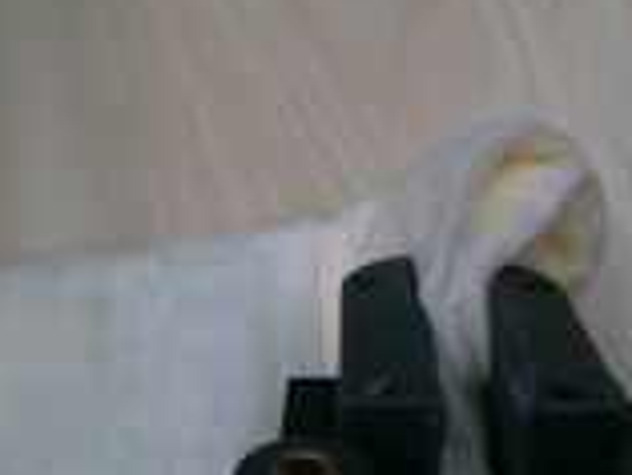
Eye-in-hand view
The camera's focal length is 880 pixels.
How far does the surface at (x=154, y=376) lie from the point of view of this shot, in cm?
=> 11.9 centimeters.
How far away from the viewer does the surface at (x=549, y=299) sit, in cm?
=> 9.2 centimeters.
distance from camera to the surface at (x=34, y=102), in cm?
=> 16.6 centimeters.
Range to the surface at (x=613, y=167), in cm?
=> 14.6 centimeters.
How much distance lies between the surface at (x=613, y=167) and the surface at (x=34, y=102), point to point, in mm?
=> 105 millimeters.
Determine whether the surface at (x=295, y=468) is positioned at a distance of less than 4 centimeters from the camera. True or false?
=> False.
